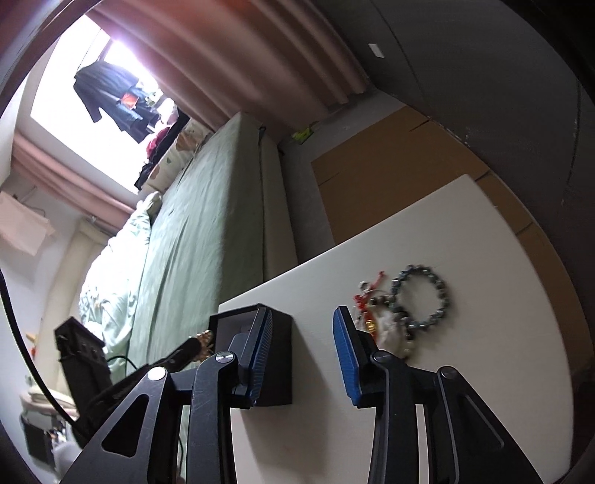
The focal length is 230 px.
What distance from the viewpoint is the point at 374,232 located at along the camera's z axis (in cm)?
25.7

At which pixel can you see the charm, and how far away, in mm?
[368, 297], 228 mm

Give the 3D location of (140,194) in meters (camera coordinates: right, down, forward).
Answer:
(-1.413, -0.543, 1.609)

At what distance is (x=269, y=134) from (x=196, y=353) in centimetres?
150.0

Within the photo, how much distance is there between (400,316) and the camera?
190mm

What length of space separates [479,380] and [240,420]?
11.31 inches

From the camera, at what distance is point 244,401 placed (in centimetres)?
6.3

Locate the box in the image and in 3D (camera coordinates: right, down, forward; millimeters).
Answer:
[279,353], at (-23, 108, 239)

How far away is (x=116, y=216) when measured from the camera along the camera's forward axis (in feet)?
5.225

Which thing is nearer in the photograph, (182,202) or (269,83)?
(182,202)

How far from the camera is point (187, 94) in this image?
1.038m

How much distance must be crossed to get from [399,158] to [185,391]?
3.288 ft

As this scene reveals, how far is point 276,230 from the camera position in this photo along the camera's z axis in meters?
0.771

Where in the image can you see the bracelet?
(442, 294)

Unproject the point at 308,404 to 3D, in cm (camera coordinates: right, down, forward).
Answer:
(0.9, 16.0, 21.2)

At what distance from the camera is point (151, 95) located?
1093 mm

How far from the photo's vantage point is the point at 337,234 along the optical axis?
0.879m

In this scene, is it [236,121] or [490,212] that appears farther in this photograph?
[236,121]

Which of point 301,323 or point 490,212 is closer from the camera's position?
point 490,212

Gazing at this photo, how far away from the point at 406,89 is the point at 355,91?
18.31 inches
